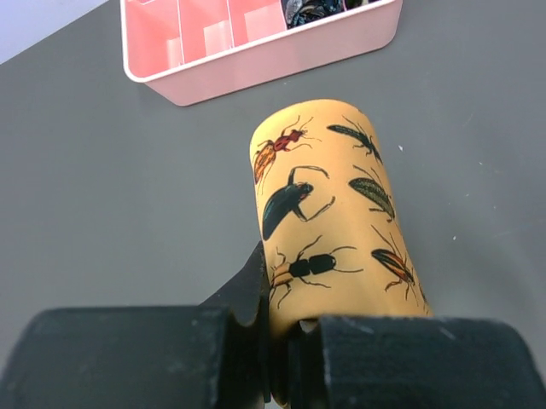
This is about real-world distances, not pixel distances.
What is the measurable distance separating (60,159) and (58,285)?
0.18 m

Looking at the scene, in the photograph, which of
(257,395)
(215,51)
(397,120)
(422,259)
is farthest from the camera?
(215,51)

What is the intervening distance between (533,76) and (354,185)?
35.4 centimetres

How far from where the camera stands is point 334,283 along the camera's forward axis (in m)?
0.09

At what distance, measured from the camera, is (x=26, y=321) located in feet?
1.47

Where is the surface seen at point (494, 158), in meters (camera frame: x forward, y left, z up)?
(0.329, -0.216, 0.047)

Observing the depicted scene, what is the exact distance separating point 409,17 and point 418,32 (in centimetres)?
2.3

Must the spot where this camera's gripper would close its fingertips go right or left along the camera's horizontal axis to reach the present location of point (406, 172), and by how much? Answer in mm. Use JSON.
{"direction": "right", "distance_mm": 135}

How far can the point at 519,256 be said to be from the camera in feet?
1.01

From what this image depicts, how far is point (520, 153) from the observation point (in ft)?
1.06

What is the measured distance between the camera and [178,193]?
1.369 ft

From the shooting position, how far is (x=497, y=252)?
314mm

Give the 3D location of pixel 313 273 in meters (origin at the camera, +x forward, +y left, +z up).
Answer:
(0.089, -0.010, -0.018)

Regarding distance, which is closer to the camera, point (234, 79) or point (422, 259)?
point (422, 259)

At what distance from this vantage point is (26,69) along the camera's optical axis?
53.6 cm

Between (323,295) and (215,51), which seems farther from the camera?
(215,51)

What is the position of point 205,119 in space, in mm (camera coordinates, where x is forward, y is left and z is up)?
(426, 92, 109)

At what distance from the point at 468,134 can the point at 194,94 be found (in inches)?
12.31

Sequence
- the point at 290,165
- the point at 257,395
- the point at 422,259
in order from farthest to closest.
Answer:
the point at 422,259 → the point at 290,165 → the point at 257,395

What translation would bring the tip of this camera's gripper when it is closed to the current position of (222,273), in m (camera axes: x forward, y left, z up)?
(0.234, 0.064, -0.059)

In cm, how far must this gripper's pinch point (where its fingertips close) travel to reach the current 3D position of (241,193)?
25.1

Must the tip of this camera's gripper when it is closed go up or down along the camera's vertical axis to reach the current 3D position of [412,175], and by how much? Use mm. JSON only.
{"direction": "up", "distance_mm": 50}

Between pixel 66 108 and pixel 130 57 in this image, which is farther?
pixel 66 108

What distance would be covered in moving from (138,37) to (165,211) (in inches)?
8.35

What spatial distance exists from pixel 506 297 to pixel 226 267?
11.11 inches

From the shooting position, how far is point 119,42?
1.610 ft

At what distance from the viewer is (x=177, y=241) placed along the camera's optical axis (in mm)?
406
